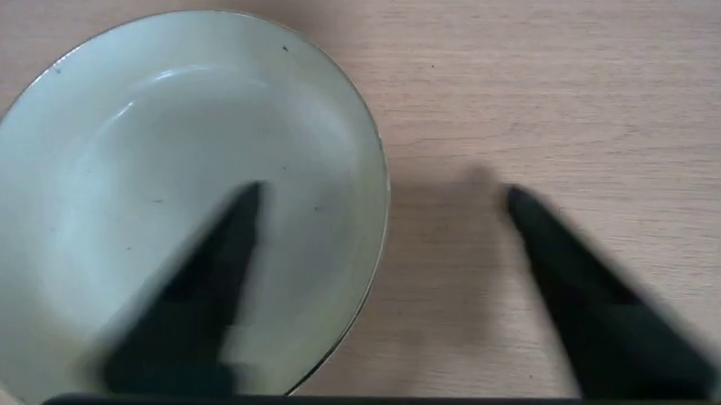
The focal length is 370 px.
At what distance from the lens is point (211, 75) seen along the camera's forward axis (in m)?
0.151

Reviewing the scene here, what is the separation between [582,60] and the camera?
0.136m

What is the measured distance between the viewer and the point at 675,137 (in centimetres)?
12.4

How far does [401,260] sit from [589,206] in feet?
0.210

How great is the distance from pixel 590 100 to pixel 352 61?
89 millimetres

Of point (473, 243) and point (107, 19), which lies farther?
point (107, 19)

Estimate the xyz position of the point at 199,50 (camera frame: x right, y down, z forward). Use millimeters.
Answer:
(-64, -62, 147)

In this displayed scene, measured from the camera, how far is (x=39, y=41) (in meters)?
0.163

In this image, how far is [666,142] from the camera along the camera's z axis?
12.3 centimetres

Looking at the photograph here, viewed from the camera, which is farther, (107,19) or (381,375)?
(107,19)

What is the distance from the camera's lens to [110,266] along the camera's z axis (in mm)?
141

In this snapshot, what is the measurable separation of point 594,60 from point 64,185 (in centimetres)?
21.3

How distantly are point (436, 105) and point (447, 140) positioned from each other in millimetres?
15

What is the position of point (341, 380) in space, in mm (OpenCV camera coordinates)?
(-6, 58, 119)

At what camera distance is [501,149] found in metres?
0.129

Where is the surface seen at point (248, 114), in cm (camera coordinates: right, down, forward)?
(-4.5, -3.6, 14.9)

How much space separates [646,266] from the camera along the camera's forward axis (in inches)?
4.43

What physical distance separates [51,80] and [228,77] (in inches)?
2.53

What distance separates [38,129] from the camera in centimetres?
14.0

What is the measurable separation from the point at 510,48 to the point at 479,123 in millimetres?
35
